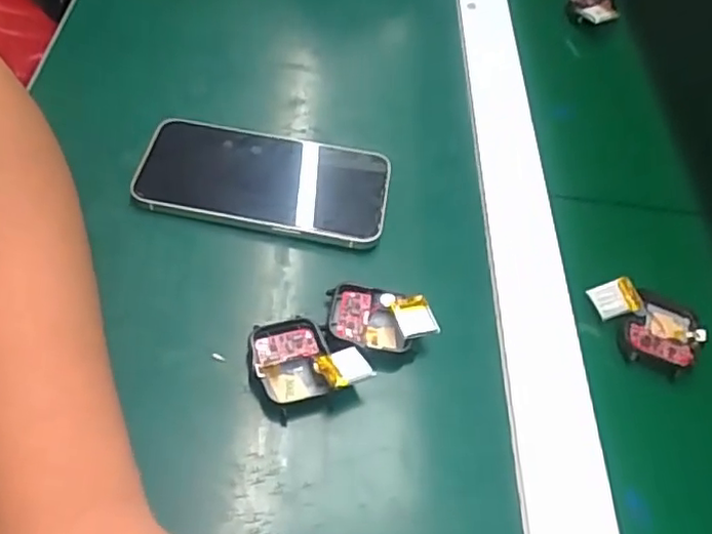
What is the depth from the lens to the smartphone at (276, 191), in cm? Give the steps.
Edges: (141, 158), (385, 206)
Real size parallel to the image plane ≈ 14.8 cm
Size in pixels = √((385 − 141)² + (206 − 158)²) = 249 px
Focal length ≈ 650 px
Distance = focal length × real size / size in pixels = 650 × 14.8 / 249 = 38.6 cm
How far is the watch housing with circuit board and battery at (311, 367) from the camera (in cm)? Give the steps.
Edges: (253, 377), (359, 349)
Real size parallel to the image plane ≈ 5.2 cm
Size in pixels = √((359 − 253)² + (377 − 349)²) = 110 px
Distance = focal length × real size / size in pixels = 650 × 5.2 / 110 = 30.7 cm
